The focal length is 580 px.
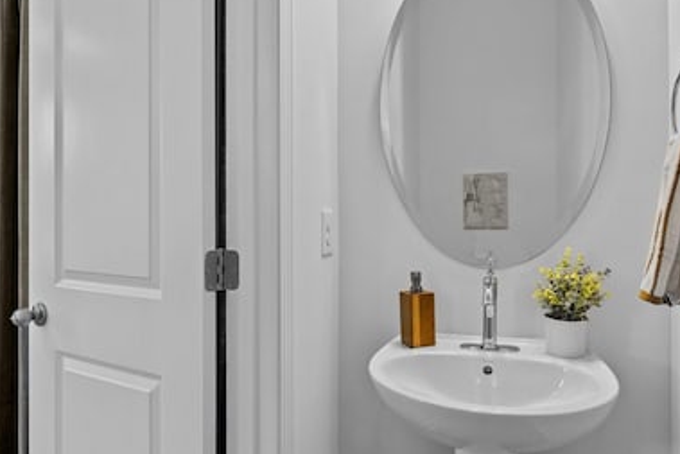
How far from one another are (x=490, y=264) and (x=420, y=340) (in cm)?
29

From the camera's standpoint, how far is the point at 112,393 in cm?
151

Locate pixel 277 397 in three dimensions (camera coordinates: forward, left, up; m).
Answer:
(1.39, 0.14, -0.40)

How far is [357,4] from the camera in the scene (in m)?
1.80

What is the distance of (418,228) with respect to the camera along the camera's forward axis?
1742 mm

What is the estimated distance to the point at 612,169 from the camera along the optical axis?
1556 mm

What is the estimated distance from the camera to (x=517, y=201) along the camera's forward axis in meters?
1.65

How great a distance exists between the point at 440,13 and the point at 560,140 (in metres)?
0.52

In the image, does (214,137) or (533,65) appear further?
(533,65)

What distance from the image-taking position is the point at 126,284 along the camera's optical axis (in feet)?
4.87

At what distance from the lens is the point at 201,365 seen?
52.6 inches

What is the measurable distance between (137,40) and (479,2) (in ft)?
3.13

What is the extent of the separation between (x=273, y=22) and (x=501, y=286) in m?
0.95

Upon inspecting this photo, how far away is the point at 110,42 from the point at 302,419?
42.1 inches

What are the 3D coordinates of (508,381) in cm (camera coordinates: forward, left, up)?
(149, -44, -40)

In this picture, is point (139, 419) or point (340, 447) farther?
point (340, 447)

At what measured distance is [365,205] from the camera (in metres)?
1.81

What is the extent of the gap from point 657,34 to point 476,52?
485 mm

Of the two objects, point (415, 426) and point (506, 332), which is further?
point (506, 332)

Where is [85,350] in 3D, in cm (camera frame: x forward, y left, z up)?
(157, 66, -32)

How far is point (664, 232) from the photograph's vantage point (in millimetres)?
1090
